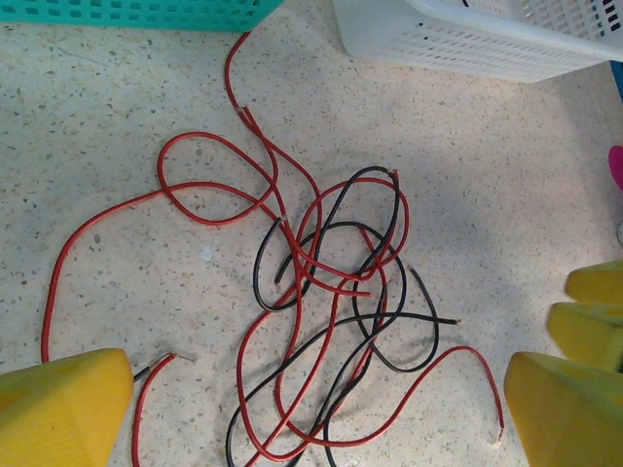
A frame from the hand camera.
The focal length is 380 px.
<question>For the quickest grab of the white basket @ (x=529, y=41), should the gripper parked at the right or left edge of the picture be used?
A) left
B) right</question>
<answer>B</answer>
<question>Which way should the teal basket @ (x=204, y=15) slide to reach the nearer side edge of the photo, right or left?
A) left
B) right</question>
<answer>A</answer>
